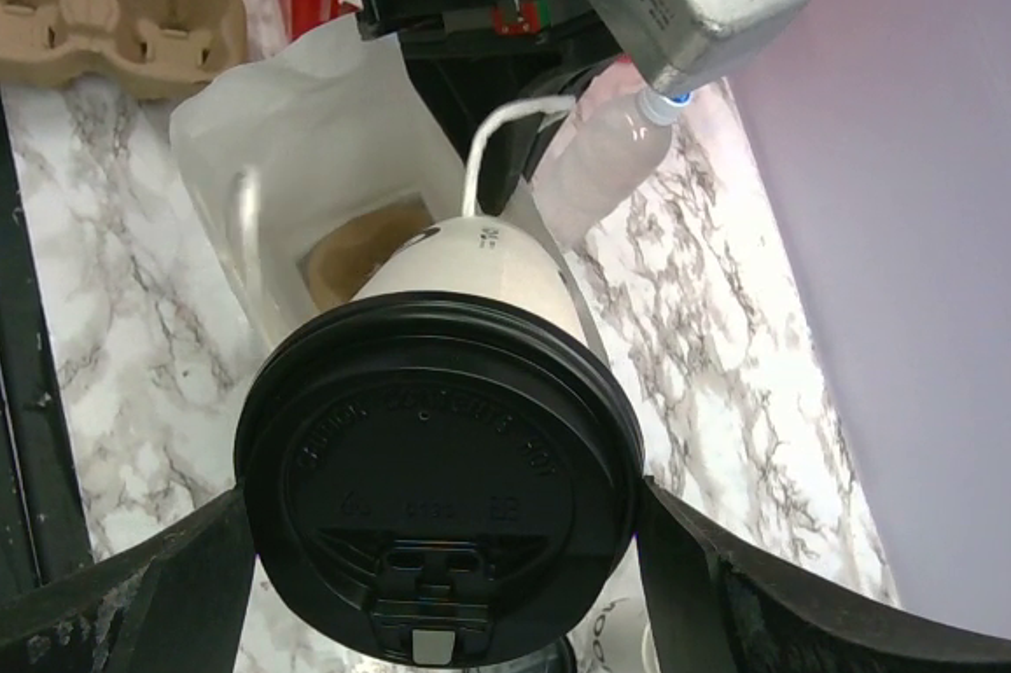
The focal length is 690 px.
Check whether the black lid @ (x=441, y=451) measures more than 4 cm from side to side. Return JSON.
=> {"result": true}
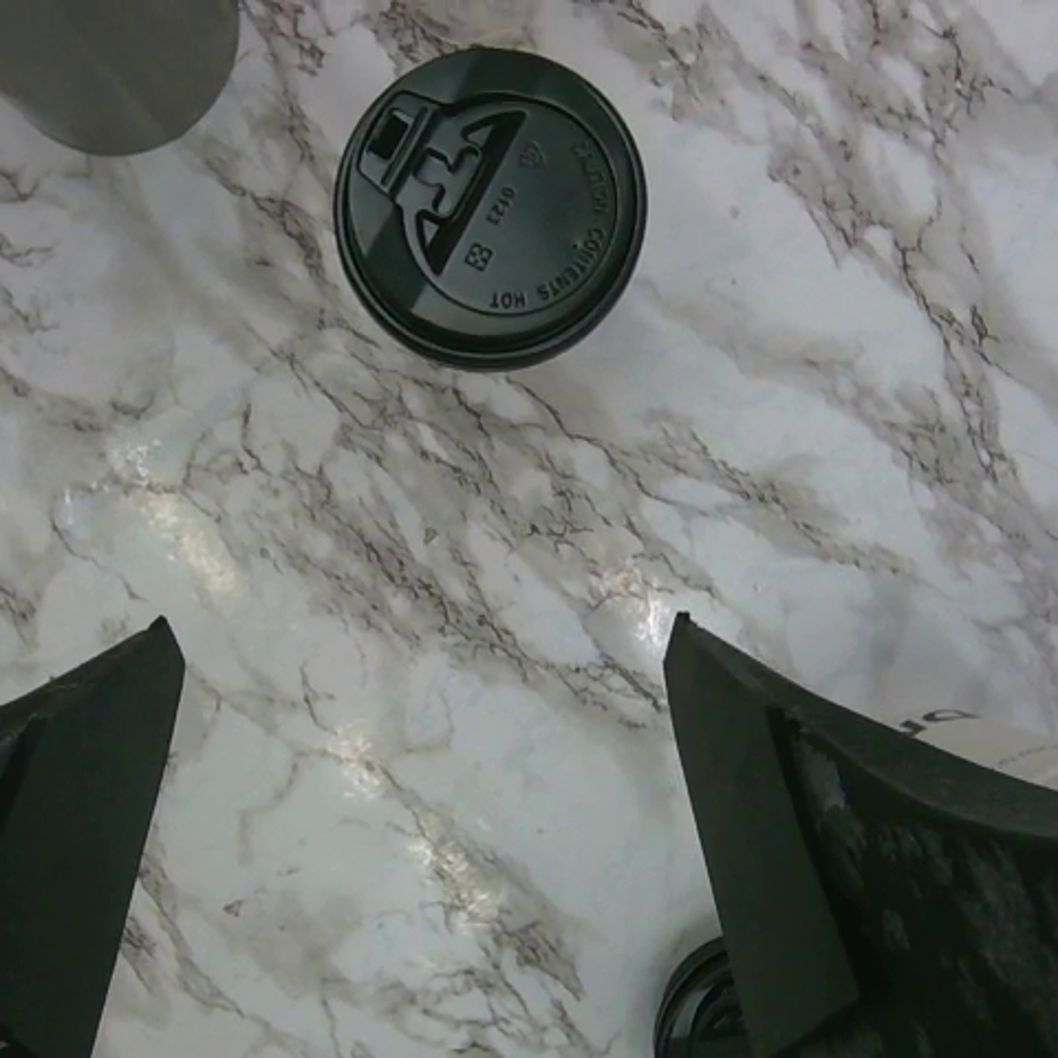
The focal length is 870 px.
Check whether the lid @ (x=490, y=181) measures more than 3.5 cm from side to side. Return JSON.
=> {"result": true}
